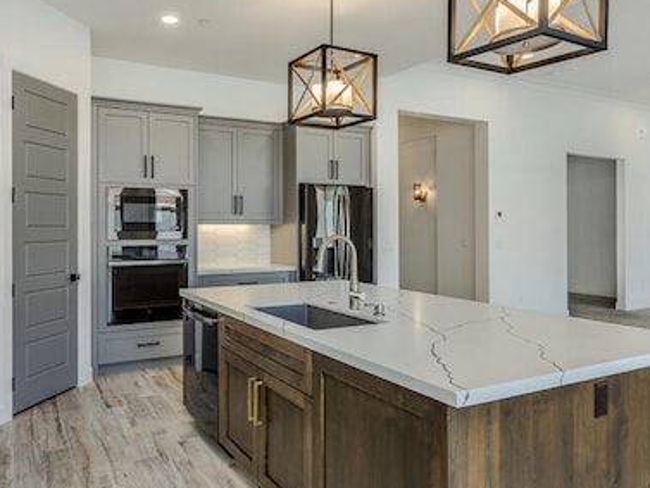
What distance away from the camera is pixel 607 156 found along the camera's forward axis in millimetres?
8035

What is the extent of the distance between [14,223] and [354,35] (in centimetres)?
304

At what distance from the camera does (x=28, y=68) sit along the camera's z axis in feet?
10.8

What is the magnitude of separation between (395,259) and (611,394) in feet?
14.6

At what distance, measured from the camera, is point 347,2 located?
3.72m

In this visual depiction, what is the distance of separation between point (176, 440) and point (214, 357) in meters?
0.65

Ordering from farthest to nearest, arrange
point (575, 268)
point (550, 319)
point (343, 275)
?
point (575, 268) → point (343, 275) → point (550, 319)

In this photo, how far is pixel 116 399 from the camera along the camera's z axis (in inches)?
146

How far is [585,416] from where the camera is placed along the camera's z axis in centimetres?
170

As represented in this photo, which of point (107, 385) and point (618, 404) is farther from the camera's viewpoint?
point (107, 385)

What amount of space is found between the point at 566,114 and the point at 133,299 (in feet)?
20.7

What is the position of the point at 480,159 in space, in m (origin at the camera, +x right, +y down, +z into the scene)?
(1.92, -1.08, 6.84)

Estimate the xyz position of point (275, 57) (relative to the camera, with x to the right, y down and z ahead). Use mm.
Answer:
(-489, -1758, 4805)

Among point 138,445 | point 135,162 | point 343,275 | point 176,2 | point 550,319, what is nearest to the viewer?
point 550,319

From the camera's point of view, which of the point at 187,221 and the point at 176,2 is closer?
the point at 176,2

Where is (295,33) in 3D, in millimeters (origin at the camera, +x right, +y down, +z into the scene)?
(-262, -1757, 4271)

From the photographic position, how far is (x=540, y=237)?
23.7ft

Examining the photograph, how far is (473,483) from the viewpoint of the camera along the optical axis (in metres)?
1.45

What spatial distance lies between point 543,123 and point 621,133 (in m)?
1.72

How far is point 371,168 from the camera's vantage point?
5.84 metres

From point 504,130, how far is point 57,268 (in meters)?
5.57

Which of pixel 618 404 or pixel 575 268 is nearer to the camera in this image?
pixel 618 404

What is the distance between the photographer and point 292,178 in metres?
5.29
